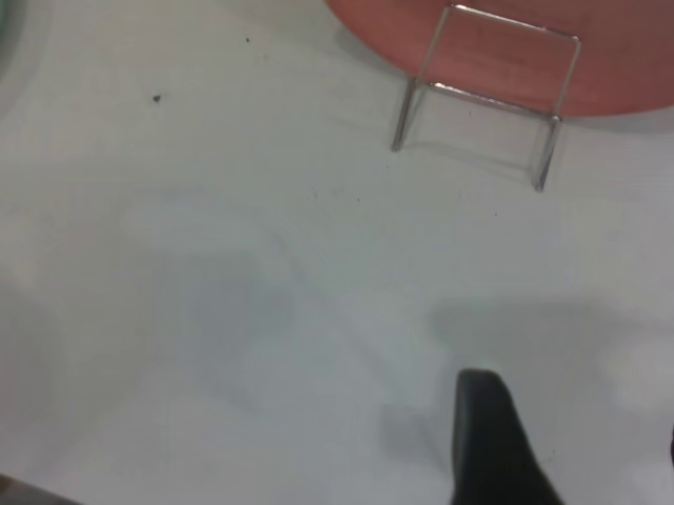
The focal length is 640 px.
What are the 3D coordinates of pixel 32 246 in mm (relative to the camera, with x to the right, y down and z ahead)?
(-183, -7, 395)

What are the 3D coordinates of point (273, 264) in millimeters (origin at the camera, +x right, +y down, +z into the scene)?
(-34, 4, 377)

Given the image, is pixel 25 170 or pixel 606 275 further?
pixel 25 170

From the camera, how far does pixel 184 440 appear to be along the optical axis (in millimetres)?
370

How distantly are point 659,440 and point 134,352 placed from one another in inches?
11.64

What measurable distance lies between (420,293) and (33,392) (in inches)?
9.30

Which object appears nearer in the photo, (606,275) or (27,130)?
(606,275)

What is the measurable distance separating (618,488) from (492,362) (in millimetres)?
91

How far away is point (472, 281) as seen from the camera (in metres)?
0.36

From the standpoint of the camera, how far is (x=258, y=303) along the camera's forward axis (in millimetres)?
375

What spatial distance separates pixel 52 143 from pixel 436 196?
239 millimetres

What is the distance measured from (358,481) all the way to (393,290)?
0.353 feet

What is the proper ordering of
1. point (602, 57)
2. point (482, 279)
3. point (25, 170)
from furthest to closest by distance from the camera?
1. point (25, 170)
2. point (482, 279)
3. point (602, 57)

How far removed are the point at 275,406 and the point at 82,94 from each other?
228 mm

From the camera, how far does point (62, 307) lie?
38.8cm

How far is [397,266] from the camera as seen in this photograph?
0.37m

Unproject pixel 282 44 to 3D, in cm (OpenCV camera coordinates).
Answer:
(-3.0, -13.1, 39.3)

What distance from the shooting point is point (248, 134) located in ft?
1.28

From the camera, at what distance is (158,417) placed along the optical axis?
1.226 feet

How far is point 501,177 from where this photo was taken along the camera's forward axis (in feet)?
1.21

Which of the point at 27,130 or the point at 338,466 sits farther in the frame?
the point at 27,130

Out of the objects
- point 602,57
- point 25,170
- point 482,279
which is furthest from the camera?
point 25,170

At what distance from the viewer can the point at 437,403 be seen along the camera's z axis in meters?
0.36
